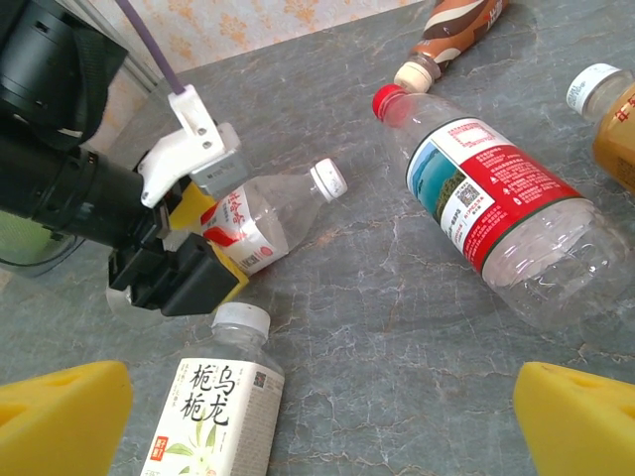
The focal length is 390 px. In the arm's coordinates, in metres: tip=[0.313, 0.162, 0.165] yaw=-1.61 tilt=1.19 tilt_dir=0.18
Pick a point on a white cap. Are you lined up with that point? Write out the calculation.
White cap: at (329, 180)
Going straight down, the gripper lands at: (460, 465)
Error right in the picture: about -0.048 m
Error up in the picture: about 0.190 m
Picture right, in the arm's axes = (cos(yaw), sin(yaw)) = (cos(-1.61), sin(-1.61)) = (-0.039, -0.999)
Picture up, in the arm's axes = (-sin(yaw), cos(yaw)) = (0.999, -0.039)
Move = error right * picture right + error up * picture up = -0.048 * (-0.039, -0.999) + 0.190 * (0.999, -0.039) = (0.192, 0.041) m
New position = tip + move = (0.313, 0.162) + (0.192, 0.041) = (0.505, 0.203) m
Distance to move = sqrt(0.192^2 + 0.041^2) = 0.196 m
Lined up (within 0.02 m)? 0.196 >= 0.02, so no
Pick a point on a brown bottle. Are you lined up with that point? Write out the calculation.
Brown bottle: at (600, 94)
Going straight down, the gripper lands at: (460, 465)
Error right in the picture: about 0.130 m
Error up in the picture: about 0.176 m
Picture right, in the arm's axes = (cos(yaw), sin(yaw)) = (cos(-1.61), sin(-1.61)) = (-0.039, -0.999)
Picture up, in the arm's axes = (-sin(yaw), cos(yaw)) = (0.999, -0.039)
Move = error right * picture right + error up * picture up = 0.130 * (-0.039, -0.999) + 0.176 * (0.999, -0.039) = (0.171, -0.137) m
New position = tip + move = (0.313, 0.162) + (0.171, -0.137) = (0.484, 0.025) m
Distance to move = sqrt(0.171^2 + (-0.137)^2) = 0.219 m
Lined up (within 0.02 m)? 0.219 >= 0.02, so no
